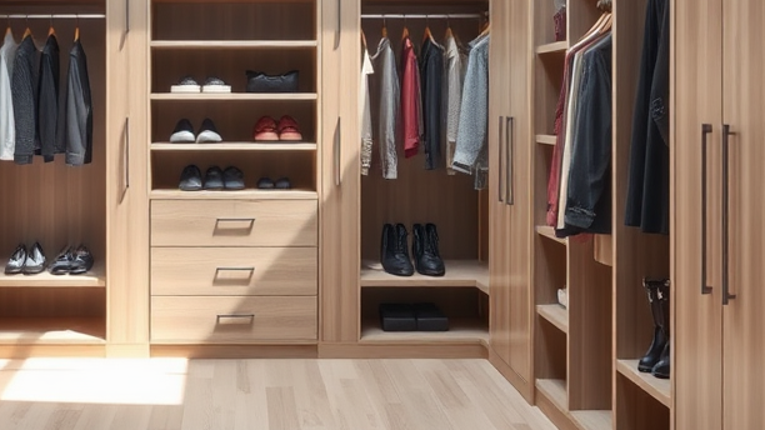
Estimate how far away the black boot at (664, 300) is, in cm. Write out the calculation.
Endpoints: (668, 278), (660, 379)
True size ≈ 30.5 cm
Size in pixels = sqrt((668 - 660)^2 + (379 - 278)^2) = 101 px
Focal length ≈ 1120 px
Distance from the camera = focal length * true size / size in pixels = 1120 * 30.5 / 101 = 338.2 cm
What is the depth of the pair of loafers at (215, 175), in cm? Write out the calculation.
Endpoints: (179, 177), (244, 177)
True size ≈ 30.5 cm
Size in pixels = 244 - 179 = 65 px
Distance from the camera = focal length * true size / size in pixels = 1120 * 30.5 / 65 = 525.5 cm
